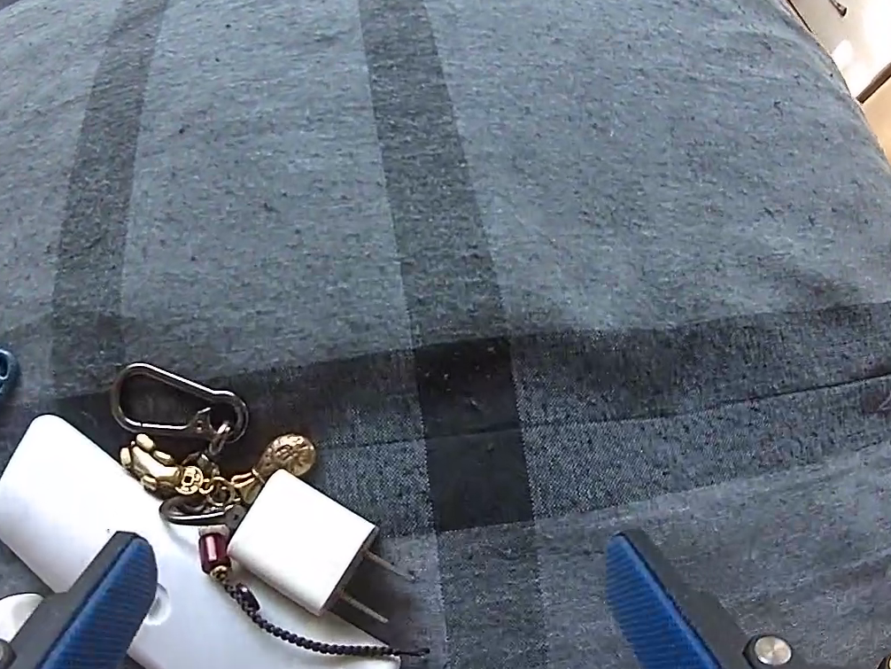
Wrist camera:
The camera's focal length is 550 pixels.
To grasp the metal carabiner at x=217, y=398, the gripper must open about 1.8cm.
